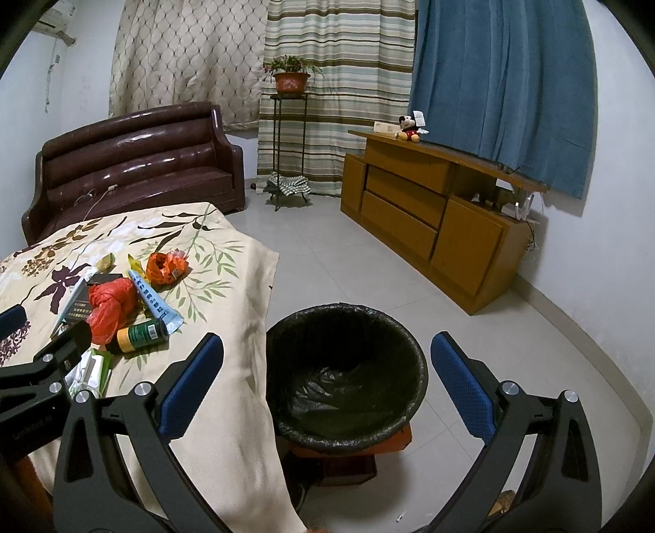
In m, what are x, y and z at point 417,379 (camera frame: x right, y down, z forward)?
(0.119, 0.152, 0.298)

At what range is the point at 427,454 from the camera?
0.551m

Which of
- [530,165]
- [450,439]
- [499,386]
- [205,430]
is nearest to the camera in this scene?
[499,386]

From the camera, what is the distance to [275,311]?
1.080 meters

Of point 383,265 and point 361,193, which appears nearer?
point 383,265

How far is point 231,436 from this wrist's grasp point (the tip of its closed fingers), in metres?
0.115

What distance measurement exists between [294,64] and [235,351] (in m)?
2.010

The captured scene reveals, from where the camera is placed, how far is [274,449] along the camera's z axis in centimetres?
17.4

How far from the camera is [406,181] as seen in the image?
4.299 ft

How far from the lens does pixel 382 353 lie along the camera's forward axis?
1.320 feet

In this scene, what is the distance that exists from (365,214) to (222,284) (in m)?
1.572

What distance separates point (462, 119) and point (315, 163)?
1318 mm

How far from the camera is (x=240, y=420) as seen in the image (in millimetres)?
159

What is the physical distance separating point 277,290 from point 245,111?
6.215 feet

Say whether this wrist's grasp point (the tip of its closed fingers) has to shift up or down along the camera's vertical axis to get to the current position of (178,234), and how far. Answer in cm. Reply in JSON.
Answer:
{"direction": "up", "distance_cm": 9.1}

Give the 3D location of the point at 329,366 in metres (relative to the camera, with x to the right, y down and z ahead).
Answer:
(0.004, 0.195, 0.459)

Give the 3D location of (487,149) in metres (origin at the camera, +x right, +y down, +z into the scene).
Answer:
(1.005, -0.723, 1.239)

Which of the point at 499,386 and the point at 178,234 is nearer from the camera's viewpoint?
the point at 499,386

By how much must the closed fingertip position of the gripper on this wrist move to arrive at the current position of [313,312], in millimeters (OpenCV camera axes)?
(-24, 43, 290)

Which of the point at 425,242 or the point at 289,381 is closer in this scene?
the point at 289,381

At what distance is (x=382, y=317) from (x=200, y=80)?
2560 millimetres

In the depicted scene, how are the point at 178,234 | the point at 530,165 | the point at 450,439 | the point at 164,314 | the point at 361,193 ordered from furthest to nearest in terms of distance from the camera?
1. the point at 361,193
2. the point at 530,165
3. the point at 450,439
4. the point at 178,234
5. the point at 164,314

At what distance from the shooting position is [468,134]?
1314mm

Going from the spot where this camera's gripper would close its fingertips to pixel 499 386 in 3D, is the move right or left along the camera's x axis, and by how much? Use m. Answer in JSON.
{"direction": "right", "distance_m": 0.057}

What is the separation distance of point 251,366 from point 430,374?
80.3cm

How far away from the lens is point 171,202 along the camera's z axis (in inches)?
59.13

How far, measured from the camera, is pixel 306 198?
7.494ft
